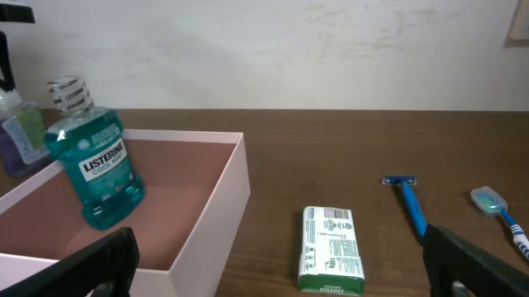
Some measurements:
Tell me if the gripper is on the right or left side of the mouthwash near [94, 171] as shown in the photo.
right
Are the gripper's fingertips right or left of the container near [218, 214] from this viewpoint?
right
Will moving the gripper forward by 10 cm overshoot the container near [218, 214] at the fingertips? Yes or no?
no
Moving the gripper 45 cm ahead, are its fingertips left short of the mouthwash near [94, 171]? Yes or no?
no
